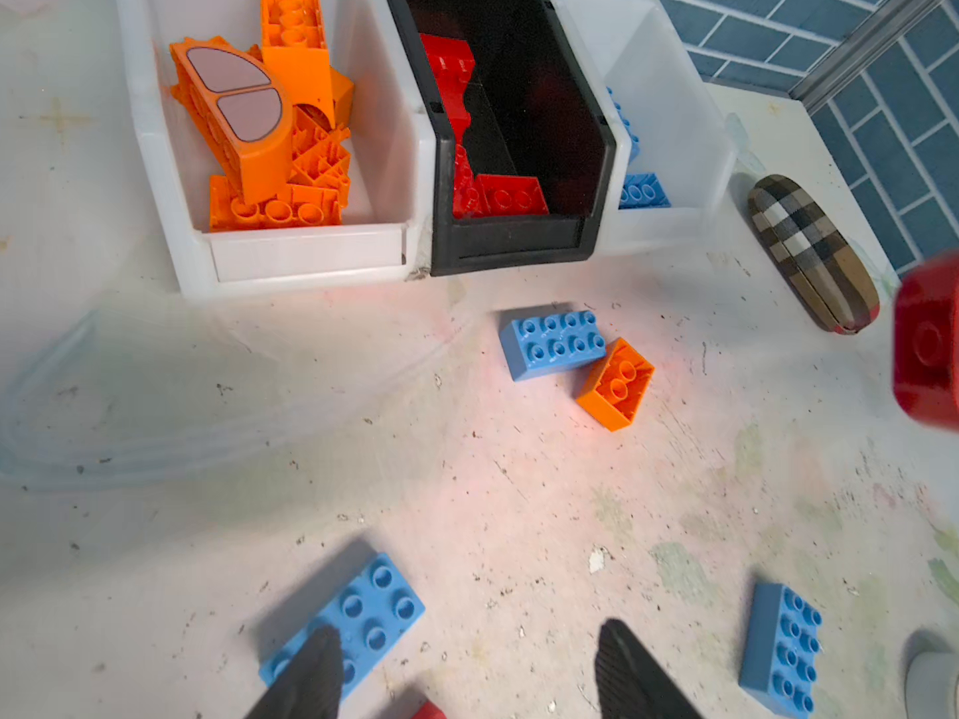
**Question:** In the direction the gripper is pointing, how far off is the blue brick at (547, 344)?
**Answer:** 0.193 metres

**Question:** Quick one: lateral offset from the jaws to the blue brick at (547, 344)?
**Answer:** 0.049 metres right

**Question:** How much further along its pointing direction must the tool tip go to reach the level of the orange lego at (613, 392)?
**Answer:** 0.193 metres

**Question:** How far do I need to slide sideways to line up with the blue lego at (374, 610)?
**Answer:** 0.041 metres left

**Question:** what's the forward distance to the blue lego at (374, 610) from the fingertips along the tool axis
**Answer:** 0.068 metres

**Question:** Could you tell me how far to the left or right the orange lego at (613, 392) is from the fingers?
**Answer:** 0.095 metres right

